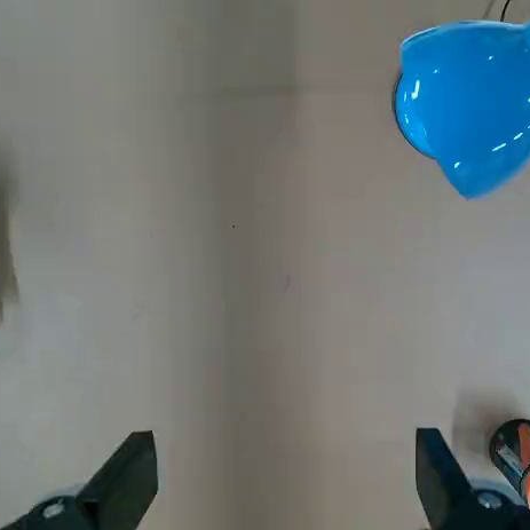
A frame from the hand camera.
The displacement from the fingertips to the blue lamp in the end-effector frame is 0.098 meters to the right, 0.144 meters up and 0.095 meters forward.
